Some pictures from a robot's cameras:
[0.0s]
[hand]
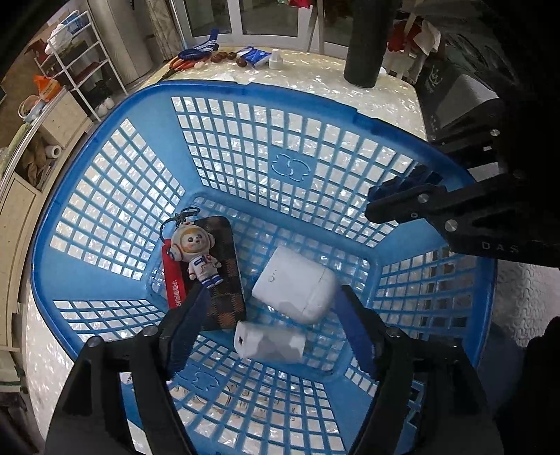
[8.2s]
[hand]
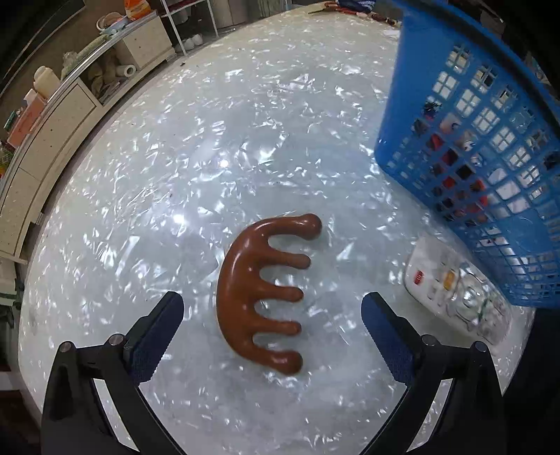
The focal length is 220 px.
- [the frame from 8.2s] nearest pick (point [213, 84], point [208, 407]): point [208, 407]
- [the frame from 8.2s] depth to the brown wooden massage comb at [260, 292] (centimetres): 12.8
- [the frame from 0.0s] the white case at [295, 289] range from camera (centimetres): 16.5
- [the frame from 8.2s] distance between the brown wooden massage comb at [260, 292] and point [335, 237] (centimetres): 6.2
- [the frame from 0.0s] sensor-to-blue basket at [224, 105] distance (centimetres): 12.3
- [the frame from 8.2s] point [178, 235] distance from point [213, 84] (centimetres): 18.0
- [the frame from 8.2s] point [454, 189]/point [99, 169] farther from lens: point [99, 169]
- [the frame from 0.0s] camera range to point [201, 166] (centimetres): 19.5
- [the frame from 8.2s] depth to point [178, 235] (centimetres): 15.1
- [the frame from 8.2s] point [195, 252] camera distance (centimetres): 14.6
